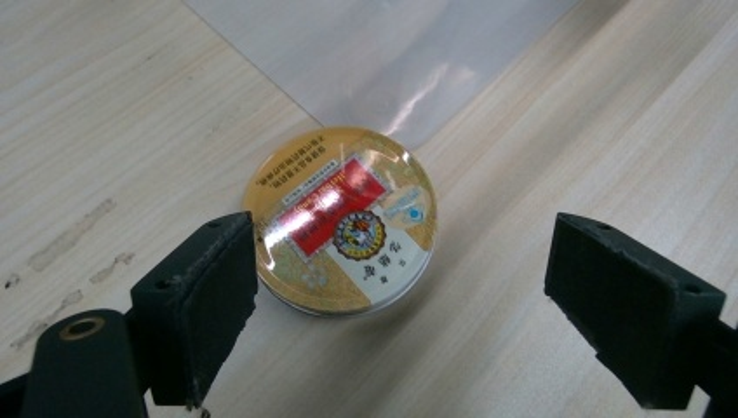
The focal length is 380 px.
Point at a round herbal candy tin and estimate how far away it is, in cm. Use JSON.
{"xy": [340, 199], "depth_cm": 13.5}
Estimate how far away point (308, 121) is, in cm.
17.4
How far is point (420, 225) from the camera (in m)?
0.13
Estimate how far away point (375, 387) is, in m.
0.14
